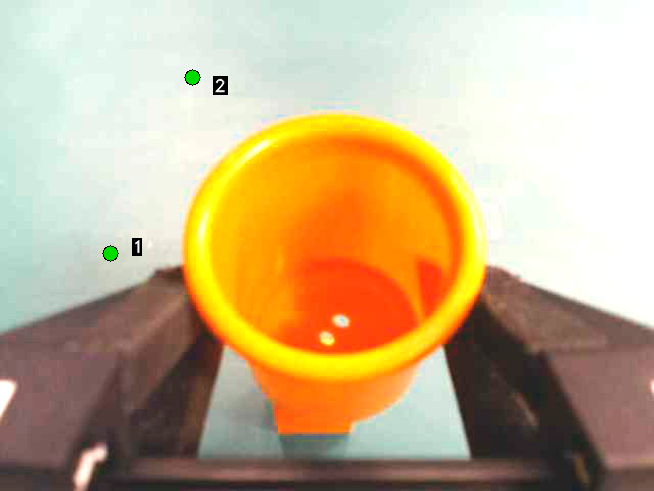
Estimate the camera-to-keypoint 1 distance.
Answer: 246mm.
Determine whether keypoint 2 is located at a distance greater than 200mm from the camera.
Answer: Yes.
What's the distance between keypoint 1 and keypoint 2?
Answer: 97mm.
